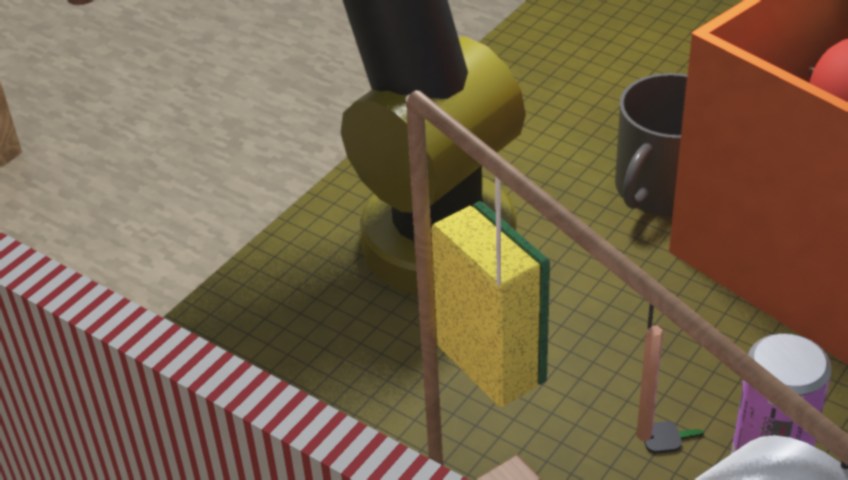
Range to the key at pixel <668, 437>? Roughly 1.002 meters.
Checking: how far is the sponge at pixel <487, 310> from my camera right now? Maybe 0.734 meters.
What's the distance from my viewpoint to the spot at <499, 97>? Looks like 1.064 meters.
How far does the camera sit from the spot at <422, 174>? It's 0.732 meters away.
